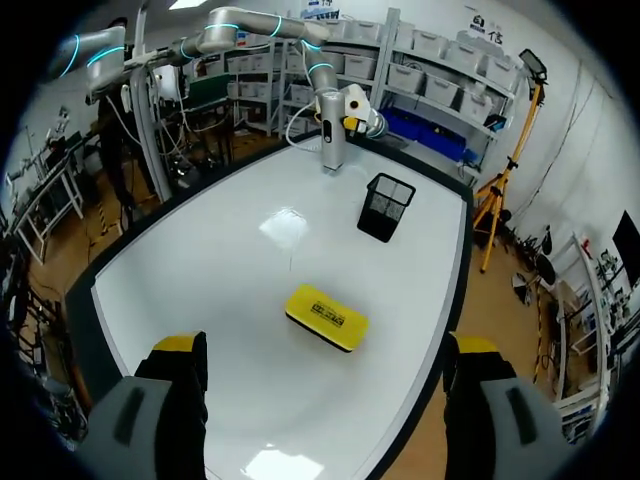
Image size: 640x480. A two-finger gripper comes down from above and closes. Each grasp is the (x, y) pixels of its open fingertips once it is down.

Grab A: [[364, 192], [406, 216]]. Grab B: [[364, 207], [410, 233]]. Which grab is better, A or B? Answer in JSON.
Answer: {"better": "A", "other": "slips"}

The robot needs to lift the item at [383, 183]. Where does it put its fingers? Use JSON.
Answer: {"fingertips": [[364, 193], [407, 215]]}

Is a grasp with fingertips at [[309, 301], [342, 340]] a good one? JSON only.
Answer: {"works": false, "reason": "too_narrow"}

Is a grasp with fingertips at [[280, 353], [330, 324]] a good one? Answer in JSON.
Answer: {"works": false, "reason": "finger_hits_object"}

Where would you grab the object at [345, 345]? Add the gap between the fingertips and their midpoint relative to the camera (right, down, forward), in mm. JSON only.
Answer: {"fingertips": [[319, 350], [330, 294]], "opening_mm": 88, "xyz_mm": [-1, 105, 278]}

